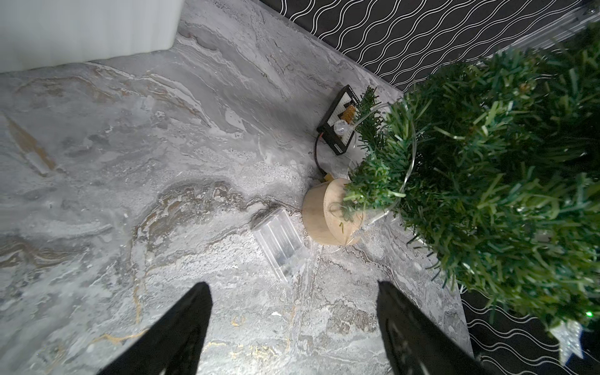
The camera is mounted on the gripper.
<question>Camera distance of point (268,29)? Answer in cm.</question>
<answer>It's roughly 37.3 centimetres from the lens.</answer>
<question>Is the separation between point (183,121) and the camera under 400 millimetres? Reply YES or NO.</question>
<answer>YES</answer>
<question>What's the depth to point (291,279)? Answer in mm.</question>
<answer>I'd say 291 millimetres.</answer>
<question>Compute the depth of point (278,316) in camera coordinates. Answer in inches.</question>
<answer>10.6 inches or so.</answer>
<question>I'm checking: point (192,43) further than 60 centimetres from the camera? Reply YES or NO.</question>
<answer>NO</answer>
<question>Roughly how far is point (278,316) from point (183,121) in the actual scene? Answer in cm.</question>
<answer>Roughly 25.7 centimetres in a straight line.</answer>
